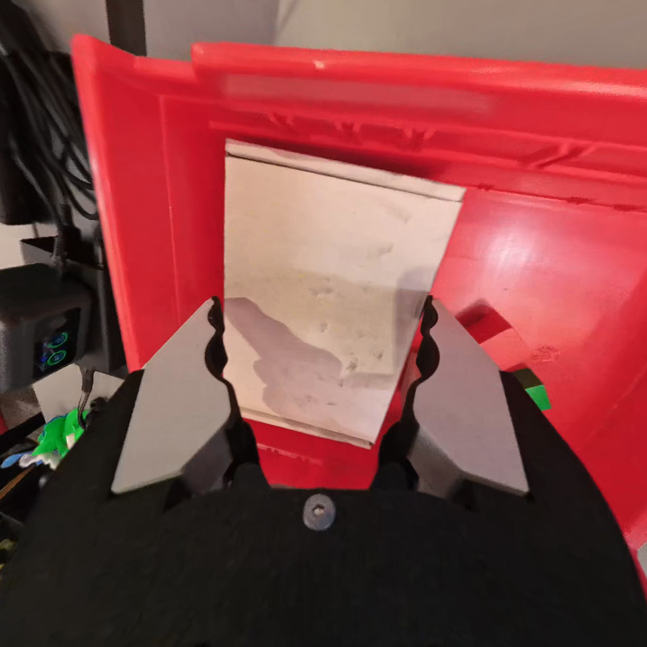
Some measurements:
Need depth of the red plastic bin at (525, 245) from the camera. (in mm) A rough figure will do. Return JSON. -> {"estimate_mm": 159}
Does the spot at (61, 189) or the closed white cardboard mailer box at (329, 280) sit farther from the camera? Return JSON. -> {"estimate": "spot at (61, 189)"}
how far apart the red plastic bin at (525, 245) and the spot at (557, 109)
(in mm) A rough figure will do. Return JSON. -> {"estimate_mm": 114}
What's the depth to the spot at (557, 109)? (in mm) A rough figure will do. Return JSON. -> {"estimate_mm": 64}
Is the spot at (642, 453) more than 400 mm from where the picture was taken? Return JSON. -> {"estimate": false}
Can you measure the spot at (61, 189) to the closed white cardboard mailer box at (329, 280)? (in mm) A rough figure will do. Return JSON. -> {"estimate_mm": 205}
